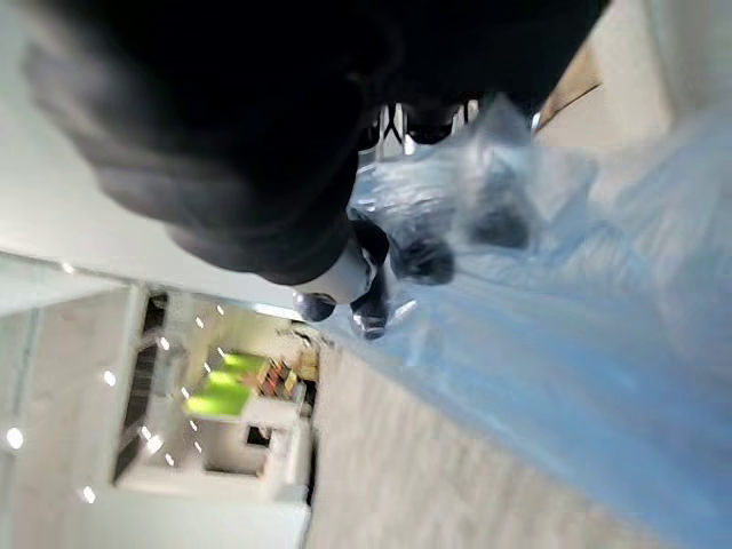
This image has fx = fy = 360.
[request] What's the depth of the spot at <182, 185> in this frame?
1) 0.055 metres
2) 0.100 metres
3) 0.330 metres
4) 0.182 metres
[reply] 1
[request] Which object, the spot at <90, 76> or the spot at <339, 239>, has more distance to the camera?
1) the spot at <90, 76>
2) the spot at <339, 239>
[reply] 2
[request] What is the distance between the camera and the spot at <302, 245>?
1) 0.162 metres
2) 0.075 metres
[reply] 2
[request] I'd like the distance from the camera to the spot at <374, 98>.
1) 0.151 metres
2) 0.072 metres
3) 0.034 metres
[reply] 2
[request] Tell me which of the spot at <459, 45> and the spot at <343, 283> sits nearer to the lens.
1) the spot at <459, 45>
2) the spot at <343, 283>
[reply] 1
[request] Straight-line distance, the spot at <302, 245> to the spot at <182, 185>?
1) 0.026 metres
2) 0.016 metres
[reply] 1
